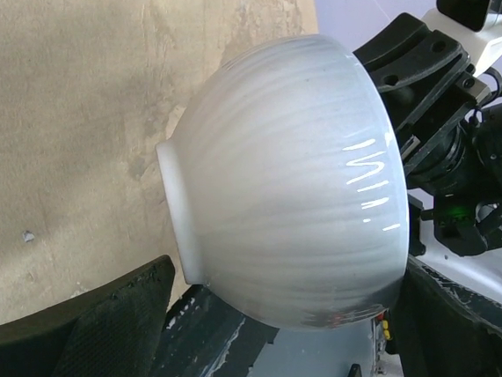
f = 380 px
[request] Give me the width of the glossy white bowl, please.
[reply] about 7.3 centimetres
